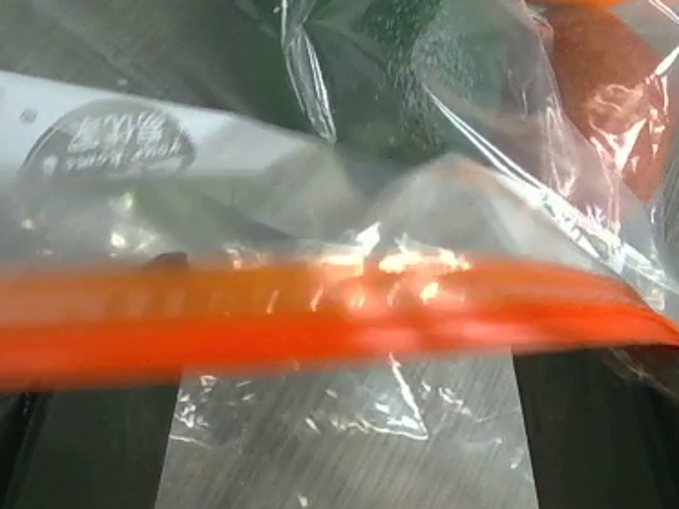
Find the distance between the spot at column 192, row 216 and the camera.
174 mm.
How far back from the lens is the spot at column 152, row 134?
171 mm.
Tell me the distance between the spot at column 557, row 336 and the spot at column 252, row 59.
110 mm.
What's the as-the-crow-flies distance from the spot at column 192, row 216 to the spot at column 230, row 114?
27 mm.
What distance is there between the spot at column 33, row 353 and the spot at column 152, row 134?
88 mm.
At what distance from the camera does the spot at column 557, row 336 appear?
111 mm.
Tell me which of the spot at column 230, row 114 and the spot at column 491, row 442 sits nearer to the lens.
The spot at column 230, row 114.
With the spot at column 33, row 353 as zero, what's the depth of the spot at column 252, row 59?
87 mm.
